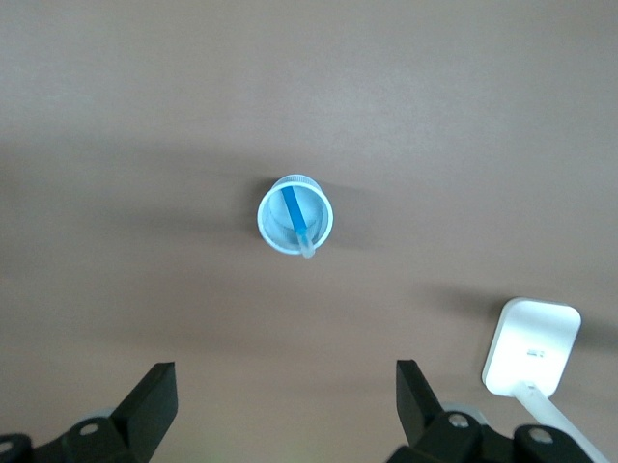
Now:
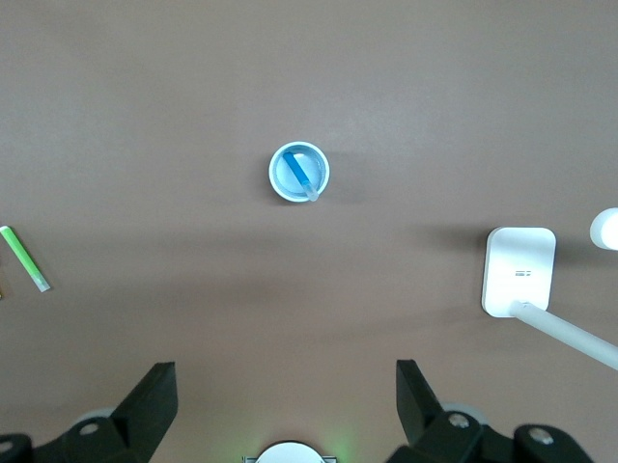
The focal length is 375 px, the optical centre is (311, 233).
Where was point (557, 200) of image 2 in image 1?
[592, 277]
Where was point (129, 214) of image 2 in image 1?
[88, 224]
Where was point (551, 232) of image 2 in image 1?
[578, 314]
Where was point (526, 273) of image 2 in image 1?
[539, 354]
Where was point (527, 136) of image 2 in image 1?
[574, 200]
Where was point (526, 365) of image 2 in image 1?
hidden
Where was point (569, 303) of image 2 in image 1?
[578, 388]
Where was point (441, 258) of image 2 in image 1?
[446, 323]
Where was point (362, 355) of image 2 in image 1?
[339, 411]
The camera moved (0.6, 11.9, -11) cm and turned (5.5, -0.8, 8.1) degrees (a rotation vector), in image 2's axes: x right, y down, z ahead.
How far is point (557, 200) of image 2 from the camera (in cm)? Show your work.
In image 1: (592, 277)
Lens distortion: small
With the camera's turn undone = (592, 277) rotated by (-5.5, 0.8, -8.1) degrees = (609, 273)
Parallax in y = 273 - 200 = 73 px
Pixels from centre = 273 - 233 = 40 px
Depth = (focal length * move down - pixels from centre * move ahead) / parallax = (375 * 11.9 - 40 * (-11)) / 73 = (4462.5 - (-440)) / 73 = 4902.5 / 73 = 67.2 cm
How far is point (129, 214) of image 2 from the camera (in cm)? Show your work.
In image 1: (88, 224)
Lens distortion: small
With the camera's turn undone = (88, 224) rotated by (-5.5, 0.8, -8.1) degrees = (97, 291)
Parallax in y = 291 - 214 = 77 px
Pixels from centre = 291 - 233 = 58 px
Depth = (focal length * move down - pixels from centre * move ahead) / parallax = (375 * 11.9 - 58 * (-11)) / 77 = (4462.5 - (-638)) / 77 = 5100.5 / 77 = 66.2 cm
